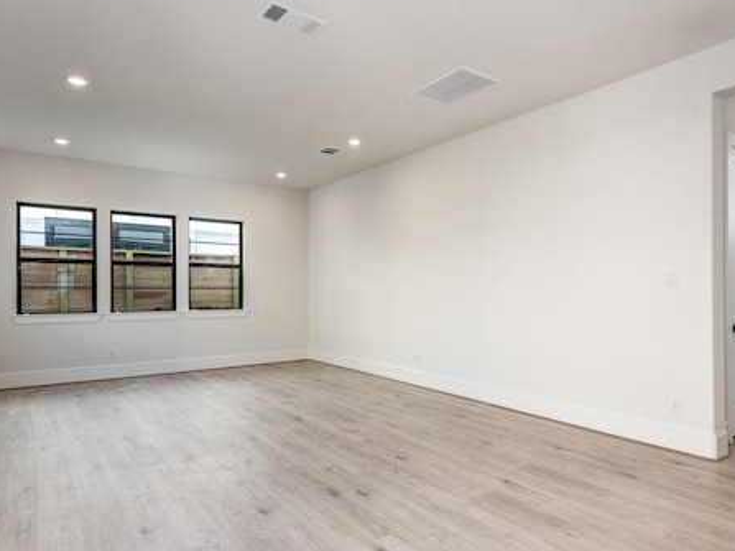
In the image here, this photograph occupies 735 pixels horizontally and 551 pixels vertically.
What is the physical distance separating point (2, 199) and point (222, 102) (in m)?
3.62

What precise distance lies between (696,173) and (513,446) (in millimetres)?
2409

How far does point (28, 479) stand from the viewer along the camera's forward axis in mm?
3257

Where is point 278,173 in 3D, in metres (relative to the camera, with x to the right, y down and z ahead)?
(-1.28, -1.49, 7.40)

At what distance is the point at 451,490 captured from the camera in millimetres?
2810

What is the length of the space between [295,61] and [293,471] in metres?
2.94

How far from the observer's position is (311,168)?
7039mm

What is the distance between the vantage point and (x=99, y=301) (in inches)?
271

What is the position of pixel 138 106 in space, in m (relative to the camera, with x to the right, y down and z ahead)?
(-2.08, -1.55, 4.78)

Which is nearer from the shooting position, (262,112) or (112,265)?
(262,112)

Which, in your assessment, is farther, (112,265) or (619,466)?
(112,265)

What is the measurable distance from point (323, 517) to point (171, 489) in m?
1.05

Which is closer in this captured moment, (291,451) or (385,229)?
(291,451)

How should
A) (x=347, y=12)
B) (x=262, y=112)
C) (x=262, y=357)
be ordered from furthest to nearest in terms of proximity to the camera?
(x=262, y=357)
(x=262, y=112)
(x=347, y=12)

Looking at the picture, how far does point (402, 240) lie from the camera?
6.35 meters

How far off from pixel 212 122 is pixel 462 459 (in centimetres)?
407

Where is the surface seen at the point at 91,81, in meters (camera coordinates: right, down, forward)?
(-2.22, -1.56, 4.25)

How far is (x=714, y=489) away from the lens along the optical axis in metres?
2.67

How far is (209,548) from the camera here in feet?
7.46

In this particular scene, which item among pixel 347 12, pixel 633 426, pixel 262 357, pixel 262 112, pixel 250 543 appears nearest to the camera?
pixel 250 543

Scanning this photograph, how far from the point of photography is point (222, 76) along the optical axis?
13.3 ft

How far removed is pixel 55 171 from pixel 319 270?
377cm

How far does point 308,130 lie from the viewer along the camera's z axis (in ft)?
17.5
